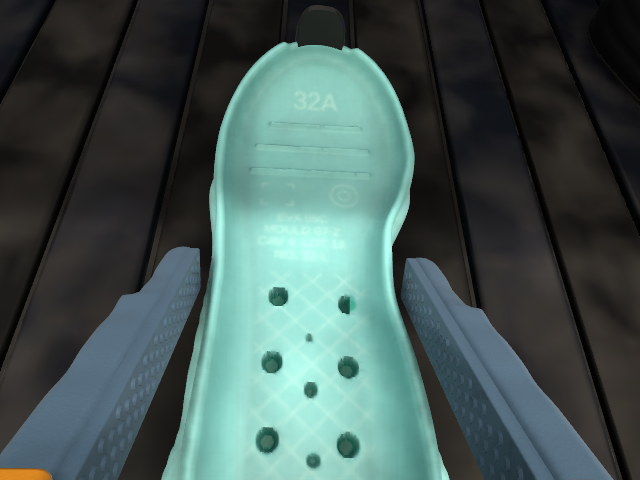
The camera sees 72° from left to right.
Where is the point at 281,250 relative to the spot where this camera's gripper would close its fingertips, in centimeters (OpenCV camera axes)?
(-1.0, -0.8, 1.5)

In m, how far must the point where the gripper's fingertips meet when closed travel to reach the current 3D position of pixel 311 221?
0.032

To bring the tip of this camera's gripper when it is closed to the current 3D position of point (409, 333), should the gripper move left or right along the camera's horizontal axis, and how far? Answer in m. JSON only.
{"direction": "right", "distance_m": 0.044}

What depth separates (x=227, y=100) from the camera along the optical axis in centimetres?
24.5

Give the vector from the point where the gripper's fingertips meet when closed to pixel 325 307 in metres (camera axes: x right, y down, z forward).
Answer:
(0.008, 0.014, 0.003)

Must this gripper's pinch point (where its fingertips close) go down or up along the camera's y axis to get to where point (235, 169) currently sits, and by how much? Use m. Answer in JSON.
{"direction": "up", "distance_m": 0.045}

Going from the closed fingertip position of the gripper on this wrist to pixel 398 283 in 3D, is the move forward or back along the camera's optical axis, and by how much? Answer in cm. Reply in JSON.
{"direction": "forward", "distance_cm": 2.9}

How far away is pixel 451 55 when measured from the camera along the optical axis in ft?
0.926

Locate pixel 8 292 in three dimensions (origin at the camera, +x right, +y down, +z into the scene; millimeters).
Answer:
(-126, 21, 179)

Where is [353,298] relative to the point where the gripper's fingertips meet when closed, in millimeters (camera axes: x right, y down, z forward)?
(19, 11, 6)

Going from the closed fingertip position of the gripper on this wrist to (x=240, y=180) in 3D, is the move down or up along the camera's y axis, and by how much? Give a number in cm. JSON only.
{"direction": "up", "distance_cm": 4.0}

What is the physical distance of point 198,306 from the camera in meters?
0.183

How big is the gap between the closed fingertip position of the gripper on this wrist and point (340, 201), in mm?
47

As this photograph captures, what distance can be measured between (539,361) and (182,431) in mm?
142

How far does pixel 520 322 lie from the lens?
0.192 m

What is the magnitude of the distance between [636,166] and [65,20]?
343 millimetres

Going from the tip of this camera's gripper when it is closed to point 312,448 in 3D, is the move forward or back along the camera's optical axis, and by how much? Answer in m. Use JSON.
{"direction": "back", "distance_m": 0.024}

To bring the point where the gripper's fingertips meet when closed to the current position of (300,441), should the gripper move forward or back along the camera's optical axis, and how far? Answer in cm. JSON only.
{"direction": "back", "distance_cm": 2.3}

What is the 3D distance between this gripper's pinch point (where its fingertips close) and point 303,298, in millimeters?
11

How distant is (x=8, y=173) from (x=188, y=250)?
0.381 feet
